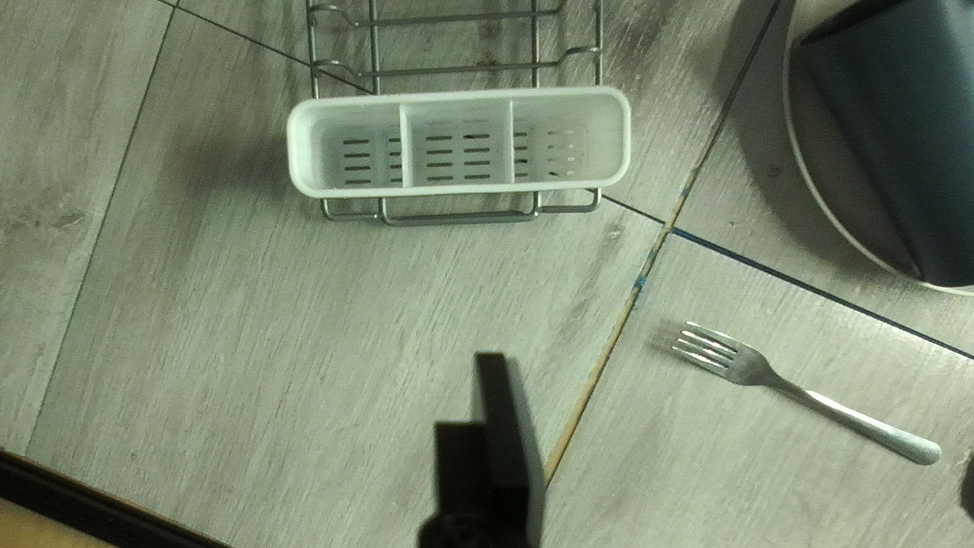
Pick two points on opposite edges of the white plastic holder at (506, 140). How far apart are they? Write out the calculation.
Actual size ≈ 15.9 cm
Opposite edges: (288, 150), (629, 135)
Size in the image = sqrt((629 - 288)^2 + (150 - 135)^2) = 341 px
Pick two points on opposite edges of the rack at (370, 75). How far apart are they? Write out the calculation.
Actual size ≈ 16.7 cm
Opposite edges: (308, 40), (603, 40)
Size in the image = 603 - 308 = 295 px
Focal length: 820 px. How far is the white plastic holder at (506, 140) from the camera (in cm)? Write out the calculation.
Distance = focal length * actual size / size in the image = 820 * 15.9 / 341 = 38.2 cm
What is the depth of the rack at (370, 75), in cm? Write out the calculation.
Distance = focal length * actual size / size in the image = 820 * 16.7 / 295 = 46.4 cm
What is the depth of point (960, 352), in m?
0.487
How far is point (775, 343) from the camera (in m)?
0.490
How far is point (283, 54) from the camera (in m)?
0.469
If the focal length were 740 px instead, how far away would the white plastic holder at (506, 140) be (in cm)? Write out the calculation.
Distance = focal length * actual size / size in the image = 740 * 15.9 / 341 = 34.5 cm
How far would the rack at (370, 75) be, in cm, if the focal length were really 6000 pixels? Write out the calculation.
Distance = focal length * actual size / size in the image = 6000 * 16.7 / 295 = 339.7 cm
